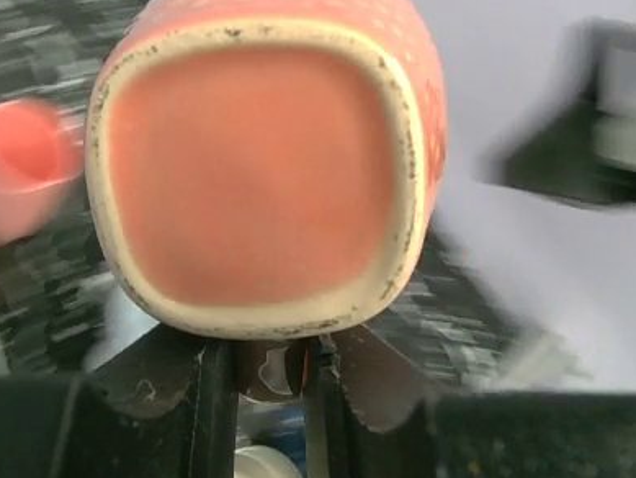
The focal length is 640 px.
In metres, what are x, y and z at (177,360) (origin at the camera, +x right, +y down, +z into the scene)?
(-0.020, 0.017, 0.088)

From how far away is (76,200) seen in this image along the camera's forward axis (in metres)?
0.579

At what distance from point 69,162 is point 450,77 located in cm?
53.0

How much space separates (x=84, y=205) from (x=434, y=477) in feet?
1.909

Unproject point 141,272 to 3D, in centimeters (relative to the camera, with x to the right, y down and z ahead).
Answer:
(-2.3, 0.4, 8.3)

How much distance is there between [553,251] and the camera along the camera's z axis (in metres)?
0.827

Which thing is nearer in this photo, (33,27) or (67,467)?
(67,467)

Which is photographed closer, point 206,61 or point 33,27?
point 206,61

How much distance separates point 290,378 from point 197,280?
3.8 centimetres

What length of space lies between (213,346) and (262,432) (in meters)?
0.494

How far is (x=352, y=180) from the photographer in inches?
3.01

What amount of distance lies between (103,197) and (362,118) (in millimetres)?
34

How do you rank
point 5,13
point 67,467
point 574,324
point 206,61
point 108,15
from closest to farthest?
1. point 67,467
2. point 206,61
3. point 5,13
4. point 108,15
5. point 574,324

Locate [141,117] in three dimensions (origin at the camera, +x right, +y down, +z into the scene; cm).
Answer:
(-2.1, -1.5, 7.5)

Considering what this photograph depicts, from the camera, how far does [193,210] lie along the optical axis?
0.079 meters

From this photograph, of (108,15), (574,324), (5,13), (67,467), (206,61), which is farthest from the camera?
(574,324)

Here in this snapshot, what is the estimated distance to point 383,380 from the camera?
0.084m

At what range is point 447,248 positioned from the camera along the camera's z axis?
33.41 inches

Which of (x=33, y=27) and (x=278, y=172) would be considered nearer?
(x=278, y=172)

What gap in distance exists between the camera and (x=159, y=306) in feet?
0.282

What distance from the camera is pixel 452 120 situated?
0.853 meters

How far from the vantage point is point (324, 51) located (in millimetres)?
71

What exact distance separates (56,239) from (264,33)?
527 millimetres
